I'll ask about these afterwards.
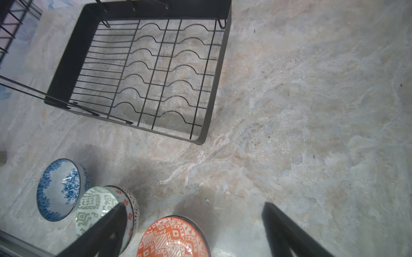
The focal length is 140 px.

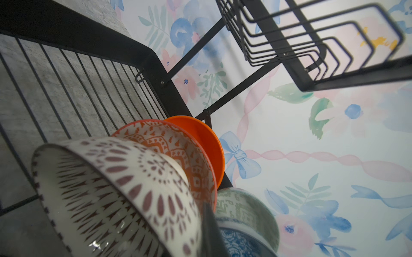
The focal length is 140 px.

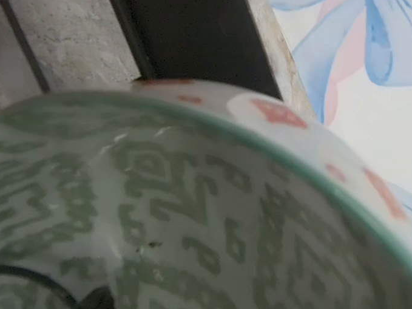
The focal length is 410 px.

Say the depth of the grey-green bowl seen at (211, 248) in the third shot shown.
0.136 meters.
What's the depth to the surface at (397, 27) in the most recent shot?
0.222 meters.
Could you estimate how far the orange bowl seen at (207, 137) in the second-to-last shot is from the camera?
0.188 meters.
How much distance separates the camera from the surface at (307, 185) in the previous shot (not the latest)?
0.370 meters.
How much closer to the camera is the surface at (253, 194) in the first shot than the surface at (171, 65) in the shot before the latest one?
0.124 meters.
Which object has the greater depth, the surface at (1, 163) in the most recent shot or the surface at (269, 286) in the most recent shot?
The surface at (269, 286) in the most recent shot.
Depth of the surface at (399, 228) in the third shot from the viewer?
0.061 meters.
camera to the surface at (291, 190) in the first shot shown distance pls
0.253 meters.
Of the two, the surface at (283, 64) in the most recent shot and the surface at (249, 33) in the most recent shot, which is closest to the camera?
The surface at (249, 33) in the most recent shot.
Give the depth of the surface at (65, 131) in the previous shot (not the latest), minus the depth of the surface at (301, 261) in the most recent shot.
0.039 meters.
